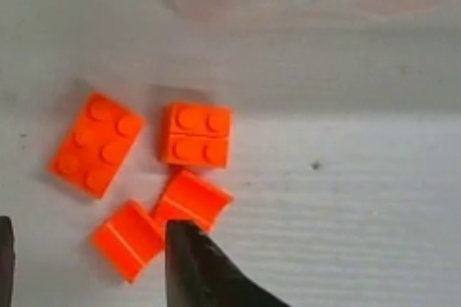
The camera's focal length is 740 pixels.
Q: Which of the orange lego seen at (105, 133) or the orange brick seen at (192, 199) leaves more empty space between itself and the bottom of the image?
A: the orange lego
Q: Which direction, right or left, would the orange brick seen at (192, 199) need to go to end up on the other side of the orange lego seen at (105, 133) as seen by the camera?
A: left
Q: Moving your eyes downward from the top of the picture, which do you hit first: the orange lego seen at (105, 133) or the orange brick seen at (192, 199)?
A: the orange lego
